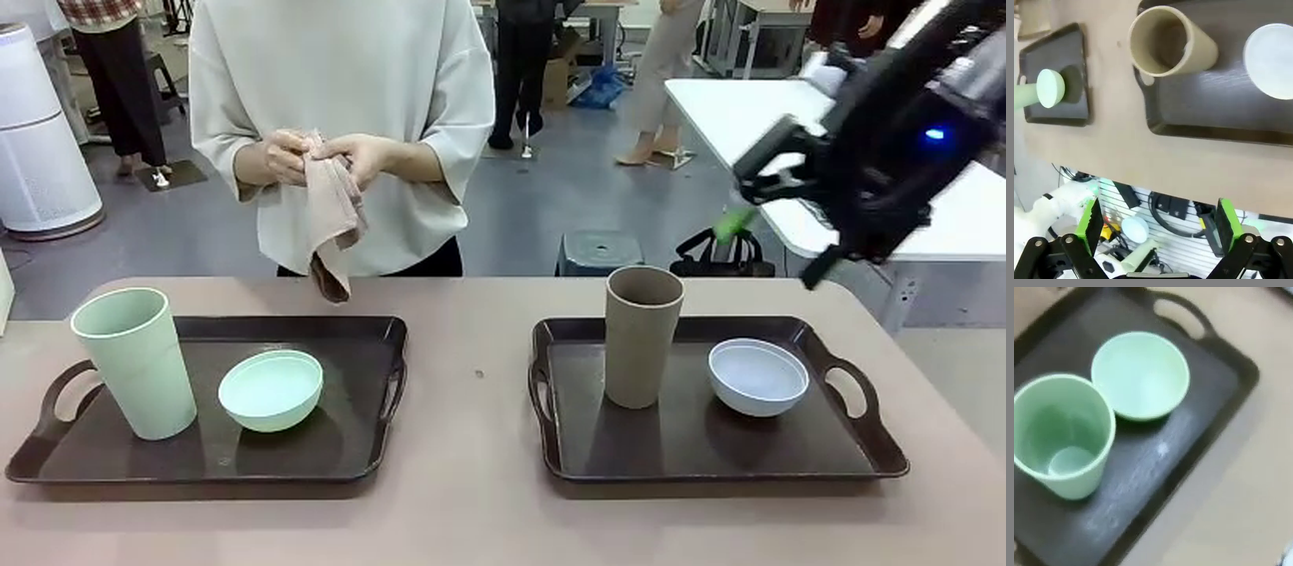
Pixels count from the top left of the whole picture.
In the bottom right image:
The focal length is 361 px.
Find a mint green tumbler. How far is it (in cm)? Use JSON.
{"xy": [1059, 436], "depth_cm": 39.1}
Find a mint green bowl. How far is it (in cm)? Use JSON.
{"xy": [1140, 375], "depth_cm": 41.2}
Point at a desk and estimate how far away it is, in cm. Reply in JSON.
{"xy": [1201, 526], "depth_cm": 42.5}
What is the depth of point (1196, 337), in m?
0.489
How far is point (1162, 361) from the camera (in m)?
0.416
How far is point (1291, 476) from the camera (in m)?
0.449
